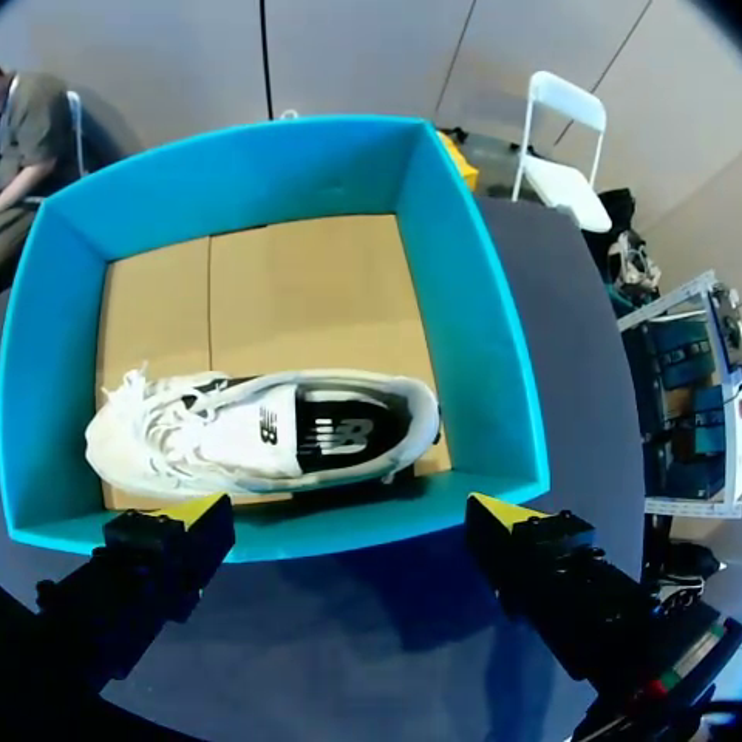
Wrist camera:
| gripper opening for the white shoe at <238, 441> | 8 centimetres |
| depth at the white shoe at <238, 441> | 18 centimetres |
